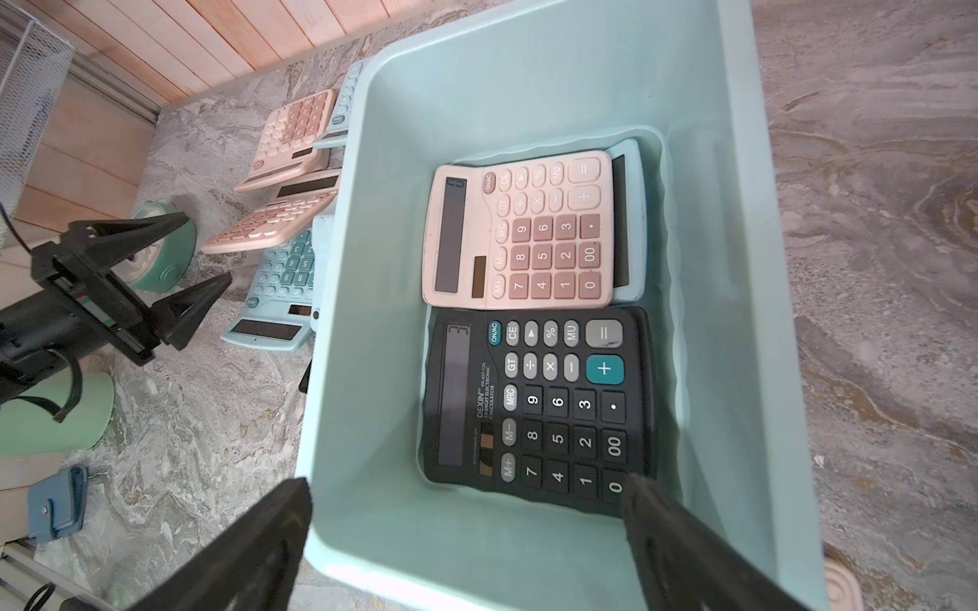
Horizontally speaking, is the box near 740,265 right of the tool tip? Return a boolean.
True
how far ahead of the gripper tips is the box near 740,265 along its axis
68 mm
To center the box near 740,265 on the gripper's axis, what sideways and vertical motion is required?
109 mm to the right, 38 mm up
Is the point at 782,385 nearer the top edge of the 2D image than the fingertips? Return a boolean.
True
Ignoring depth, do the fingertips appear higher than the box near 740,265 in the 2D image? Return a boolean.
False
